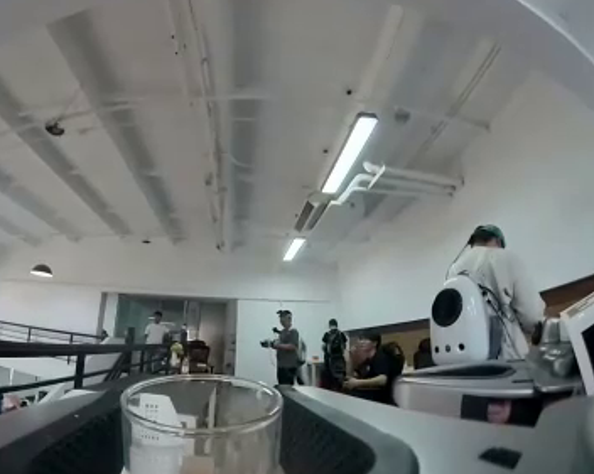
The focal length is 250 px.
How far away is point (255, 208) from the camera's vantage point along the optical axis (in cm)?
472.3

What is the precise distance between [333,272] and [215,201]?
3.868 m

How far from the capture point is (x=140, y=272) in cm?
552.3

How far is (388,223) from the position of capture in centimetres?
480.3

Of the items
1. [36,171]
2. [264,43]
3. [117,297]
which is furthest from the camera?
[117,297]

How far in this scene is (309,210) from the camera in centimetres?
356.1

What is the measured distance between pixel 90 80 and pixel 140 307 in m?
5.650

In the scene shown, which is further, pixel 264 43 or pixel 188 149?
pixel 188 149

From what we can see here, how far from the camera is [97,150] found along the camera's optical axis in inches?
117.09

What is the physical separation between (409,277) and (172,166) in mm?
4033

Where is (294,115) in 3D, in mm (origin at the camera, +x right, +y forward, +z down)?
(30, 2877, -1371)

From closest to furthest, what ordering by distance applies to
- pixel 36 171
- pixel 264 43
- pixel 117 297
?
pixel 264 43 → pixel 36 171 → pixel 117 297

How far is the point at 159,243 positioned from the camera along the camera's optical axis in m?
5.921

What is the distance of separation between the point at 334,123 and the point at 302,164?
809mm

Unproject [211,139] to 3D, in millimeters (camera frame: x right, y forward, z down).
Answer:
(-913, 2761, -1155)

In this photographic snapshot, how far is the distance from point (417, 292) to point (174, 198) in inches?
171.35

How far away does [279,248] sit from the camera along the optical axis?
264.46 inches

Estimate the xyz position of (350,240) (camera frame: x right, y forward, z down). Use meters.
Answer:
(1.109, 5.597, 0.064)

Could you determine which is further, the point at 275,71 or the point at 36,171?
the point at 36,171

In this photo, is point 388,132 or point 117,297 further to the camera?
point 117,297

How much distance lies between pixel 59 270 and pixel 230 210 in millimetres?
5191

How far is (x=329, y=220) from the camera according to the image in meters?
4.018

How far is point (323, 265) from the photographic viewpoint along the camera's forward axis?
6.845 meters
